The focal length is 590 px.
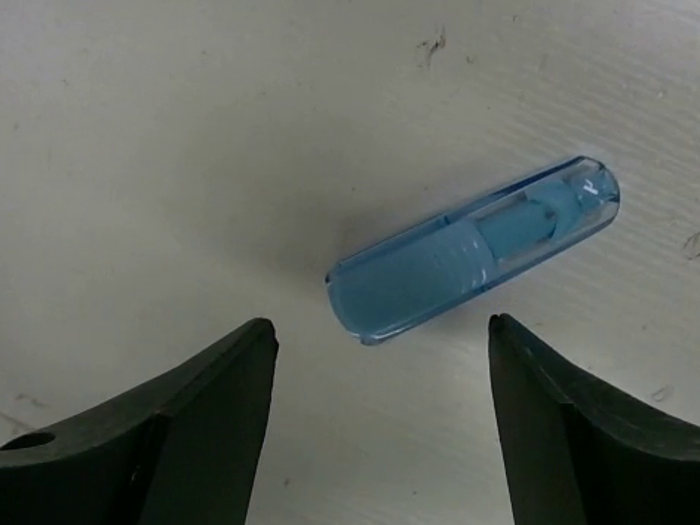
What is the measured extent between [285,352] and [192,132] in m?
0.075

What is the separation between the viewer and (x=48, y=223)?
8.03 inches

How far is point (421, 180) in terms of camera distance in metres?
0.166

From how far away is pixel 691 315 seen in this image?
15.8 centimetres

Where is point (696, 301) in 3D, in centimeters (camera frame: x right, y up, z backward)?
(9.7, -1.1, -15.6)

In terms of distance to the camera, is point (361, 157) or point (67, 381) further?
point (67, 381)

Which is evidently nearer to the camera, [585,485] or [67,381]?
[585,485]

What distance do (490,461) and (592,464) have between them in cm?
12.9

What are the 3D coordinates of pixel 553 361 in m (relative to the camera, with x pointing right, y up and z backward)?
(0.038, -0.018, -0.106)

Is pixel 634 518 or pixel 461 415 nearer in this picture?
pixel 634 518

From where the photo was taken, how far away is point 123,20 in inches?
6.90

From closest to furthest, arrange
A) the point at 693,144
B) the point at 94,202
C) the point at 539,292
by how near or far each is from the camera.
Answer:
the point at 693,144 < the point at 539,292 < the point at 94,202

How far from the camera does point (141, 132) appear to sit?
185 mm

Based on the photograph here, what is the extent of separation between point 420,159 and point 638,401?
9.6 cm

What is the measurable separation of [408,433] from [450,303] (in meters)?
0.055

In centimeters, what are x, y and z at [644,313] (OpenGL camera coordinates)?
(8.4, -1.5, -16.1)

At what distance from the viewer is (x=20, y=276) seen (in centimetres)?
21.4

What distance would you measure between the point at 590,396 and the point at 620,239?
8.3 centimetres

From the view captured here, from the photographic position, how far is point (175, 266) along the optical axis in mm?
196

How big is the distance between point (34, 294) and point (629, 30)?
0.207 meters

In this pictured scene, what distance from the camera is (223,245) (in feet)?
0.621

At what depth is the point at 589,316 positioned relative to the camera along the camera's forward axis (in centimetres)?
16.6

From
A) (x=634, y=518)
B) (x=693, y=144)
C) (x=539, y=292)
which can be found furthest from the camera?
(x=539, y=292)
